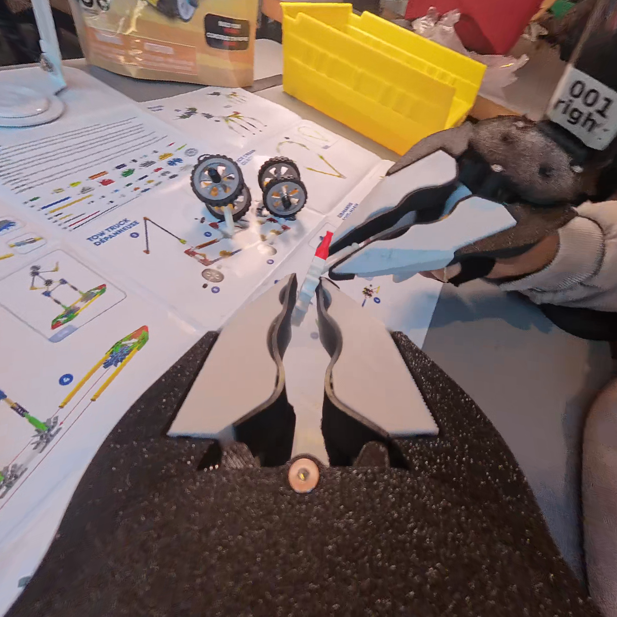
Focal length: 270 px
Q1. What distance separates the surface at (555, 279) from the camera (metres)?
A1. 0.230 m, roughly.

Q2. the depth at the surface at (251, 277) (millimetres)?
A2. Somewhere near 233 mm.

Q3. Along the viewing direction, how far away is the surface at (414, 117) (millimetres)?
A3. Approximately 374 mm.

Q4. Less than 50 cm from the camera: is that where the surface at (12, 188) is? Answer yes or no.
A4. Yes

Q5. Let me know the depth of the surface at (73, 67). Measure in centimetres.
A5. I'd estimate 36.2 cm.

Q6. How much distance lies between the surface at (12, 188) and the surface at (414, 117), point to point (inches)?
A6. Roughly 18.1 in.

